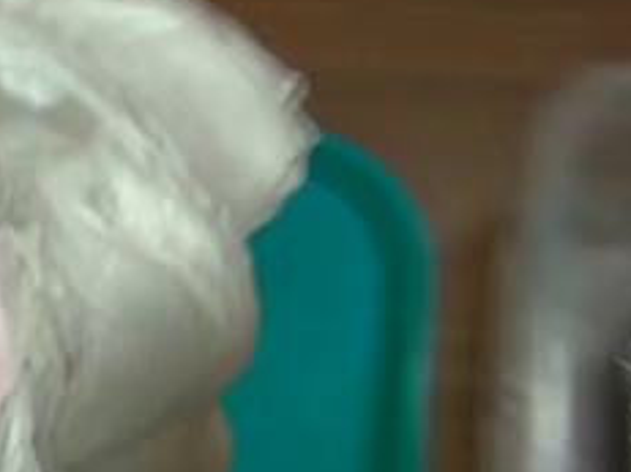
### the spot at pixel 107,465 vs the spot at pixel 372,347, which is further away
The spot at pixel 372,347, by depth.

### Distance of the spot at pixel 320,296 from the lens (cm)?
Depth: 31.4 cm.

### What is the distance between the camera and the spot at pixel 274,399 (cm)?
It's roughly 30.4 cm from the lens.

